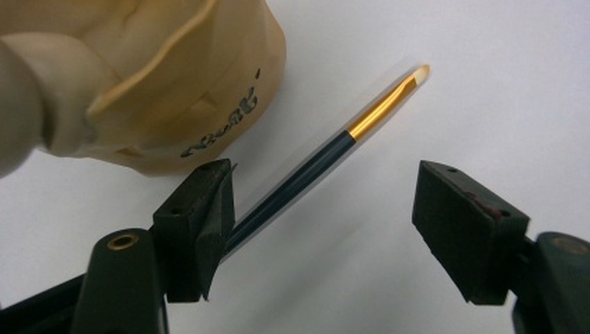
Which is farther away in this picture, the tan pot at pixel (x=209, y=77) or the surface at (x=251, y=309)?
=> the surface at (x=251, y=309)
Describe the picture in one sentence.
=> A slim, dark-handled brush lies on a white surface between two black gripper jaws, beside a tan container with dark writing on it.
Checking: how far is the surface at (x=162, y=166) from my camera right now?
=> 10.4 cm
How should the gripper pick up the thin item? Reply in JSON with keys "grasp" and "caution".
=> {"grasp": "Close the jaws across the dark handle, at right angles to its length", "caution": "Grip gently and avoid pressing on the pale tip"}
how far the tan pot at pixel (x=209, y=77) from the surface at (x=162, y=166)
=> 4.5 cm
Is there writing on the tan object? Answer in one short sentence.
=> Yes, it has dark writing on its side.
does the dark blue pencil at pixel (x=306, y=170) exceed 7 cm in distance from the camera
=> yes
